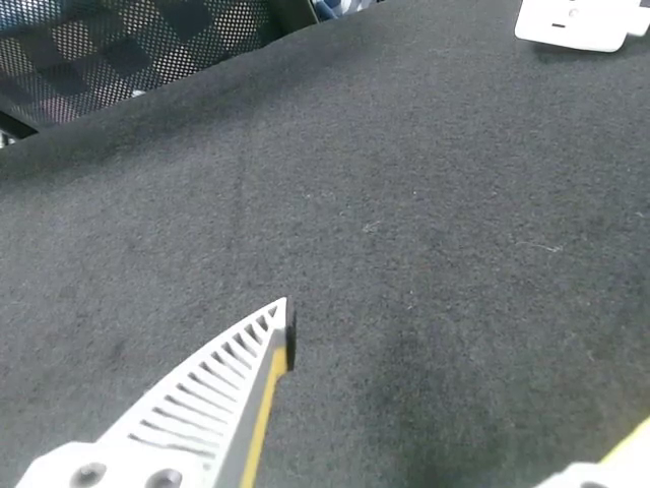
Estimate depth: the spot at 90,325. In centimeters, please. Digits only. 22.0
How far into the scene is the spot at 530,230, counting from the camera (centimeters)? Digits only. 17.2
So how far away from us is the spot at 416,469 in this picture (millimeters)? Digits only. 132
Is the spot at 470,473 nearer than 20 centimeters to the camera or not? Yes.
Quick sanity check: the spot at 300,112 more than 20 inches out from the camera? No.
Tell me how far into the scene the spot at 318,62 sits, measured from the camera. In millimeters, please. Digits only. 321
